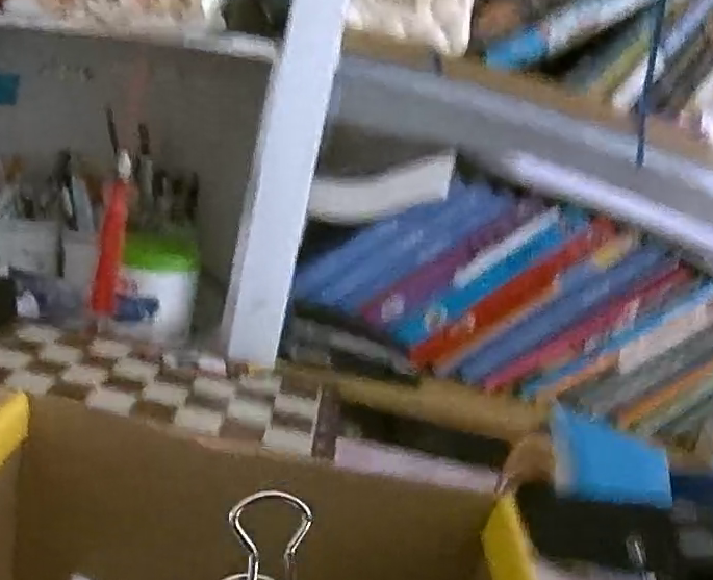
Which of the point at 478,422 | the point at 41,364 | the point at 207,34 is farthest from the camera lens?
the point at 478,422

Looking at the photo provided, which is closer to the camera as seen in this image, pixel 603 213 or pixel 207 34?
pixel 207 34

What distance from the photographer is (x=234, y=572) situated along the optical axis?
355 mm

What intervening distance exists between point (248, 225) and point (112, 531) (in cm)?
31.9

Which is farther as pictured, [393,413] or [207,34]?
[393,413]

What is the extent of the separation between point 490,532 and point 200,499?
0.136m

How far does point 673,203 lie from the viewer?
2.550 ft

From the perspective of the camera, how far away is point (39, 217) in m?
0.780

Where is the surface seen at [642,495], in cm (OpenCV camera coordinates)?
(7.2, 4.8, 18.0)

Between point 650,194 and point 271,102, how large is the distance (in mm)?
417

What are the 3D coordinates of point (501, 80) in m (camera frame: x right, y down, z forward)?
(0.117, -0.172, 0.608)

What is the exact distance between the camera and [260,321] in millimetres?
635

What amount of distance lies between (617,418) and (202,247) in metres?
0.477

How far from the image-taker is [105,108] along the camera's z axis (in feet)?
2.837

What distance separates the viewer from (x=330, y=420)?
0.567 meters

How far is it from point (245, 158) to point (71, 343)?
1.115 ft

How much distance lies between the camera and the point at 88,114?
86.6 cm

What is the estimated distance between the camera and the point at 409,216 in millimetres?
703

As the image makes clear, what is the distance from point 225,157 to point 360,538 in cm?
59.0

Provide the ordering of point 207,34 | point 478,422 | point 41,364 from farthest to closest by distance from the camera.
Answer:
1. point 478,422
2. point 207,34
3. point 41,364

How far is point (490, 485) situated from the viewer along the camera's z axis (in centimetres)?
62.3

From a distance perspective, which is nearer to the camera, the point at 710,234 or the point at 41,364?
the point at 41,364

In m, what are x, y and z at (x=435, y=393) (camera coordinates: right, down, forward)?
(0.072, 0.092, 0.697)
